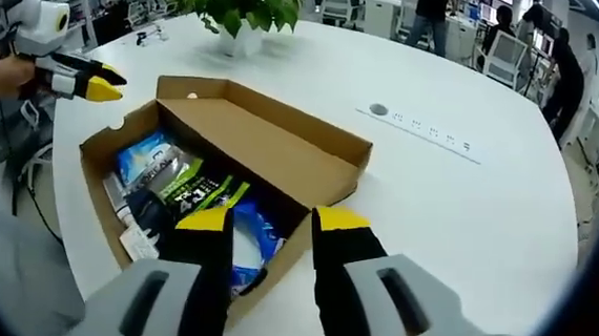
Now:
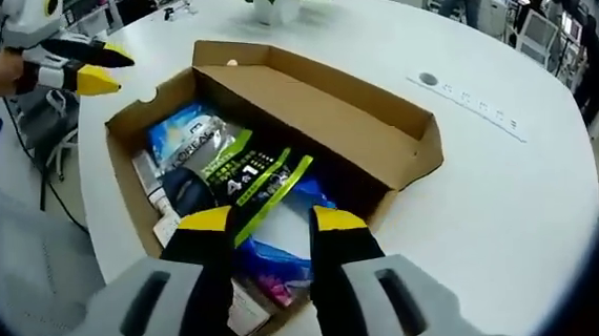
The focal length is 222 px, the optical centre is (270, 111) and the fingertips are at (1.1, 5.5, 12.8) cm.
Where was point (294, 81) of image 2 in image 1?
[248, 114]
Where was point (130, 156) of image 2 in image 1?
[101, 177]
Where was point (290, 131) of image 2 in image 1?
[232, 162]
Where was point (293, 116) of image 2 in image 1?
[236, 148]
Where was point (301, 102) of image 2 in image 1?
[247, 135]
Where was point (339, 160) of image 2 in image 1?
[268, 186]
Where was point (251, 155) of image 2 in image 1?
[201, 181]
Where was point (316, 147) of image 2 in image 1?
[251, 176]
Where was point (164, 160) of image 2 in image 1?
[130, 182]
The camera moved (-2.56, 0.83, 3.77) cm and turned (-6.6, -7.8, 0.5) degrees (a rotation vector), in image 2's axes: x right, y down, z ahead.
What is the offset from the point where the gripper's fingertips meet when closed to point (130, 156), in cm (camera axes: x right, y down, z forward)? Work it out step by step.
Same point in image 1: (101, 177)
Lens distortion: too large to triangulate
Depth ≈ 26.0 cm
Right of the camera ≈ -19.5 cm
Down from the camera ≈ 6.3 cm
Offset = (right, down, depth) − fingertips = (-19.5, 6.3, 26.0) − (1.1, 5.5, 12.8) = (-20.6, 0.8, 13.2) cm
Between the fingers? no
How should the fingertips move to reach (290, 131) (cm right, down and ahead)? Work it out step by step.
Same point in image 1: (232, 162)
Lens distortion: small
Corrected for the turn = (232, 162) rotated by (6.6, 7.8, -0.5) degrees = (263, 135)
Parallax in x = 263 − 290 = -27 px
Pixels from centre = 263 − 270 = -7 px
Depth = (focal length × move right − pixels from centre × move ahead) ÷ parallax = (222 × (-2.56) − (-7) × 3.77) ÷ (-27) = (-568.32 − (-26.39)) ÷ (-27) = -541.93 ÷ (-27) = 20.1 cm
Right of the camera = (x − centre x) × depth ÷ focal length = (290 − 270) × 20.1 ÷ 222 = 1.8 cm
Down from the camera = (y − centre y) × depth ÷ focal length = (131 − 111) × 20.1 ÷ 222 = 1.8 cm
Offset = (right, down, depth) − fingertips = (1.8, 1.8, 20.1) − (1.1, 5.5, 12.8) = (0.7, -3.7, 7.3) cm
Between the fingers? no
